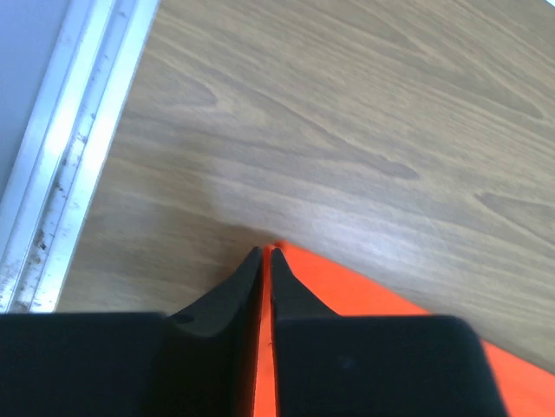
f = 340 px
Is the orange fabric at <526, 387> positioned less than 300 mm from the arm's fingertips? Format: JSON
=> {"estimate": true}
